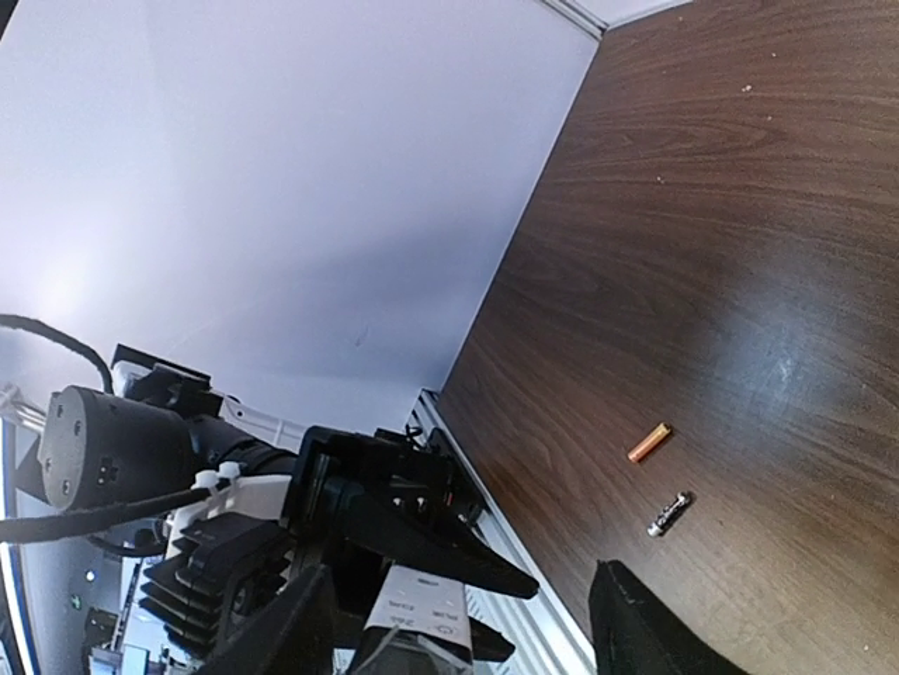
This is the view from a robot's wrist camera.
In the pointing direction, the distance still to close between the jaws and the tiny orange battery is 235 millimetres.
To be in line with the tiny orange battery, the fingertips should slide 166 millimetres right.
